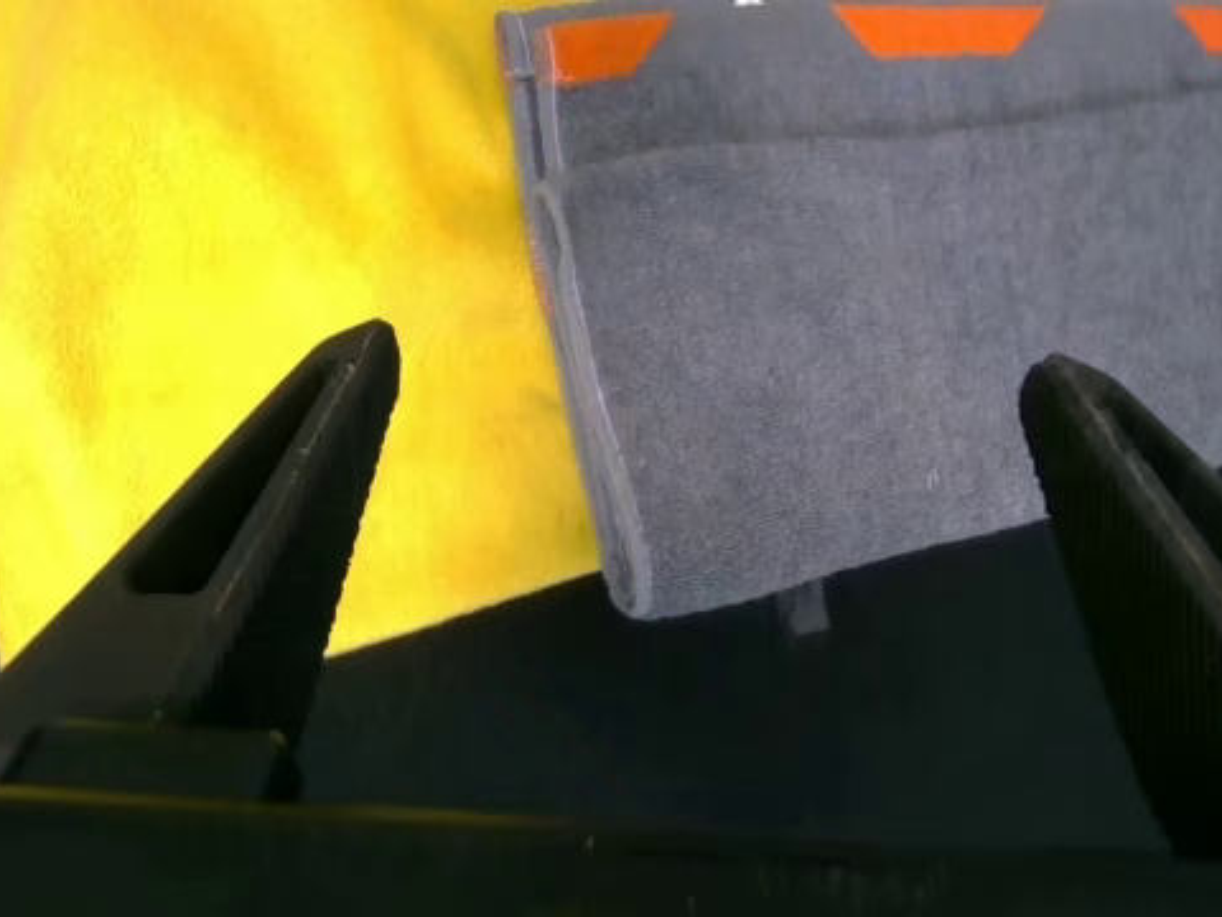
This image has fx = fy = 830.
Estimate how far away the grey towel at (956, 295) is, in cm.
29.9
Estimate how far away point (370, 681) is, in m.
0.259
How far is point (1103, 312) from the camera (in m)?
0.313
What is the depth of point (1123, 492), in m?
0.097
